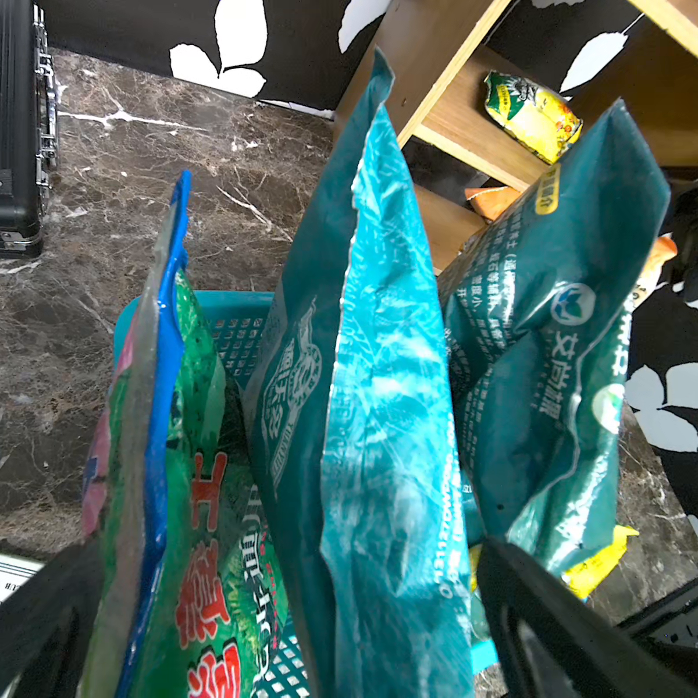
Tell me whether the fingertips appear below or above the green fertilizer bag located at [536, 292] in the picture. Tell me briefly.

In the picture, the fingertips are below the green fertilizer bag located at [536, 292].

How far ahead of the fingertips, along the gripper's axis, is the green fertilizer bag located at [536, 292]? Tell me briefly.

Approx. 11.0 centimeters.

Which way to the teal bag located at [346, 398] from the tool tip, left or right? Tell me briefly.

I'm going with right.

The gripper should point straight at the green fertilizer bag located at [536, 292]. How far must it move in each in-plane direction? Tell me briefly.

The move is 11.4 centimeters right and 2.4 centimeters up.

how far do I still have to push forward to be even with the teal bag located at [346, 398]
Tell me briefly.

About 3.5 centimeters along the axis.

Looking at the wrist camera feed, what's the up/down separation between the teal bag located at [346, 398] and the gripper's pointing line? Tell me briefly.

Approximately 2.0 centimeters up.

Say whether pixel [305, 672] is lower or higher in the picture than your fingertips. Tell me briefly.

Pixel [305, 672] is lower in the picture.

